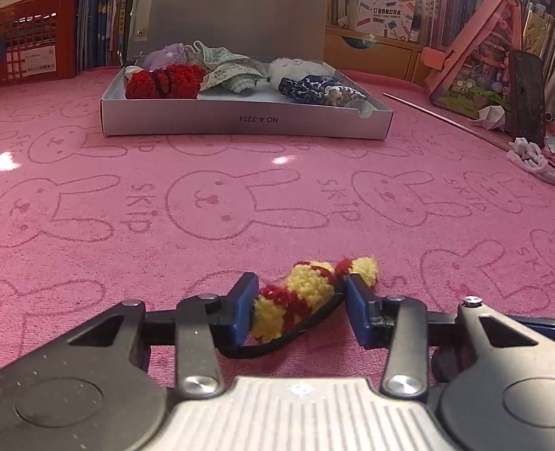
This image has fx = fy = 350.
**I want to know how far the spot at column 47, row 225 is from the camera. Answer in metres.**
0.19

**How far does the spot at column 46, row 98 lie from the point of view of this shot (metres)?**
0.37

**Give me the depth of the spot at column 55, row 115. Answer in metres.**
0.33

